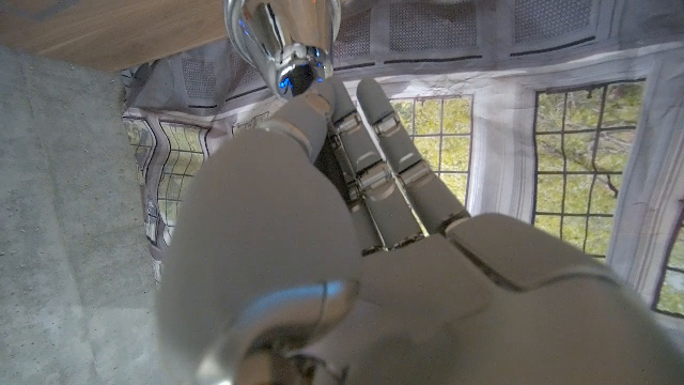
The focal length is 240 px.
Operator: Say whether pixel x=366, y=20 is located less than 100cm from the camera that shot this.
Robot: yes
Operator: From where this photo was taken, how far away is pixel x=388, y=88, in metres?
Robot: From the lens, pixel x=388, y=88 is about 0.491m away.
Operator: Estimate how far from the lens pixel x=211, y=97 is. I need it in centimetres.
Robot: Looking through the camera, pixel x=211, y=97 is about 71.4cm away.
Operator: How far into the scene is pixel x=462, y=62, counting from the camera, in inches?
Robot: In this image, the depth of pixel x=462, y=62 is roughly 18.4in.
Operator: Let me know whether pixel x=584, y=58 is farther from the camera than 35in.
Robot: no
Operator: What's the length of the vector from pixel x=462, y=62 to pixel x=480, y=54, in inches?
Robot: Pixel x=462, y=62 and pixel x=480, y=54 are 1.4in apart.
